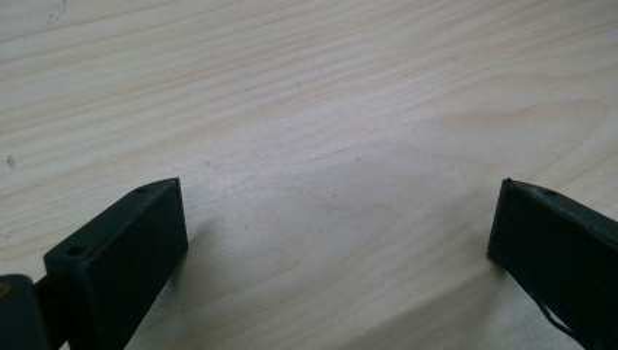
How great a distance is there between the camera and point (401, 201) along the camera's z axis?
0.345 feet

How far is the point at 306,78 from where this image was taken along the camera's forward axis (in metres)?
0.13

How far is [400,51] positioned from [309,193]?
7.6 cm

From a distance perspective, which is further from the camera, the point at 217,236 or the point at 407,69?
the point at 407,69

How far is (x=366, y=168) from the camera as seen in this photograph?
0.11 m

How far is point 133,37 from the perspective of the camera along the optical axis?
0.14 m

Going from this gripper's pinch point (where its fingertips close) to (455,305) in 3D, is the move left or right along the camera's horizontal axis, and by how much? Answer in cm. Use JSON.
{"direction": "right", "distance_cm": 3.3}

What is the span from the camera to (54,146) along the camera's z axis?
117 mm

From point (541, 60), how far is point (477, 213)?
8.0cm

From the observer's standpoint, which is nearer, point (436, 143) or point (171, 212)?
point (171, 212)

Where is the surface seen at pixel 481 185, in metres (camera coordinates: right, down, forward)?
(0.059, 0.004, 0.108)

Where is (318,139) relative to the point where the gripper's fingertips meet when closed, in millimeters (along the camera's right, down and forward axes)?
(-6, -21, 3)

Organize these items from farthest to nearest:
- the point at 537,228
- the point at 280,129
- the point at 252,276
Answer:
the point at 280,129
the point at 252,276
the point at 537,228

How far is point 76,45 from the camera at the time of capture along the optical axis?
0.459ft

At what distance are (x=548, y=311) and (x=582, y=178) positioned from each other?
0.05 m

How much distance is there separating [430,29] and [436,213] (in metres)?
0.09

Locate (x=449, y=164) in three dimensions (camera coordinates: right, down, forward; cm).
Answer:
(5.0, -0.4, 11.1)

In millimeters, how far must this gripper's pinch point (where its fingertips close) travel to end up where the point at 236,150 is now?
39

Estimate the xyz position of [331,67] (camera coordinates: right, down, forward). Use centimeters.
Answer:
(0.9, -4.5, 13.2)

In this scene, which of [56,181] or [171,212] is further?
[56,181]

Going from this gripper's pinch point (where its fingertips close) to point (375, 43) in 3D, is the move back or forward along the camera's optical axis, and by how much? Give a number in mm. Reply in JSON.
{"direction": "forward", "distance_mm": 24}

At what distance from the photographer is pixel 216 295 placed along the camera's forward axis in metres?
0.09

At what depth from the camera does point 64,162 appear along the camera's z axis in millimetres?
114

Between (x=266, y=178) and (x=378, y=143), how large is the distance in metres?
0.04

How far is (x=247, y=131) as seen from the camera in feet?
0.39

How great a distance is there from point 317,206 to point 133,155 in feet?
0.23

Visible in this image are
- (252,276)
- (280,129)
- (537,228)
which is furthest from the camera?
(280,129)
